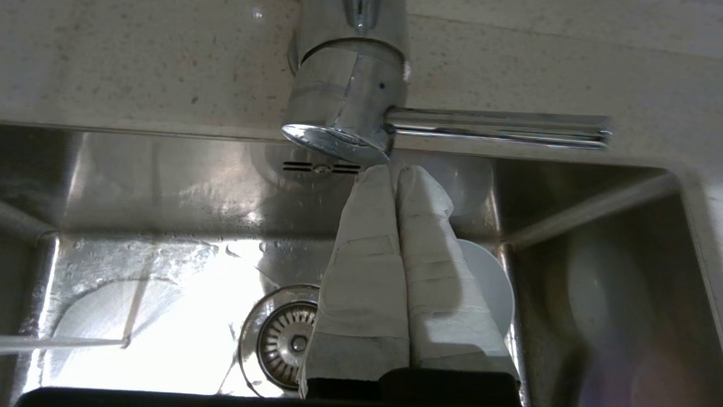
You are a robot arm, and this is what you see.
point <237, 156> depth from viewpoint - 23.4 centimeters
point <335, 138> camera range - 14.3 centimeters
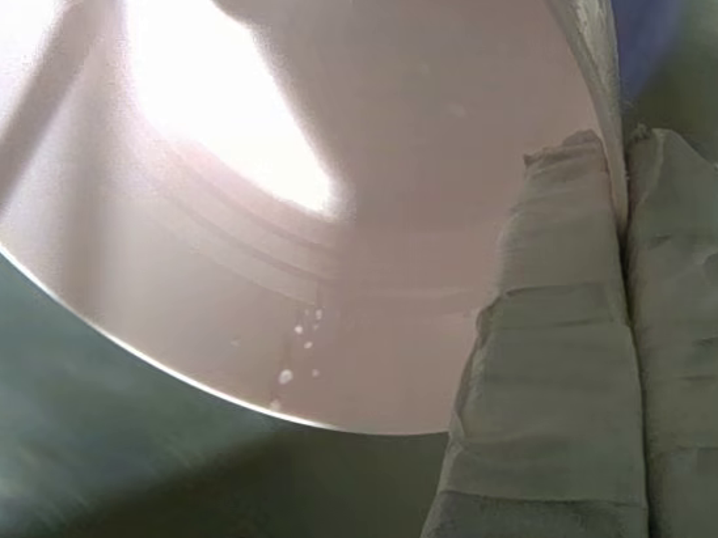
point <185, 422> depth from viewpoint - 41.1 centimeters
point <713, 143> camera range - 31.2 centimeters
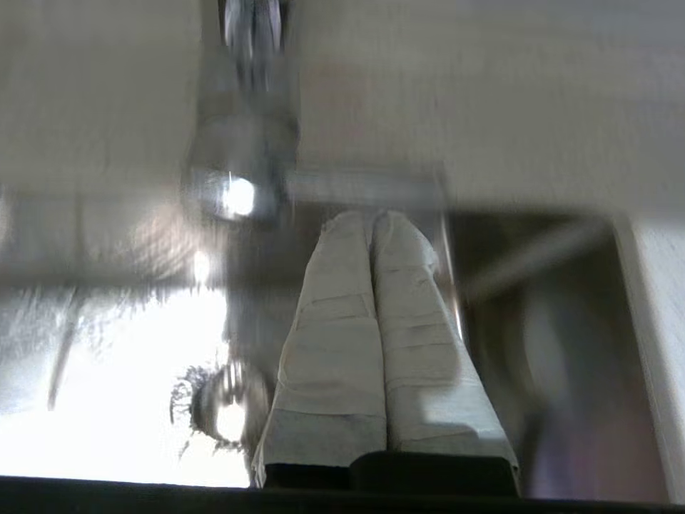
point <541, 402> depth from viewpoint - 40.0 centimeters
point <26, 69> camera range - 24.6 centimeters
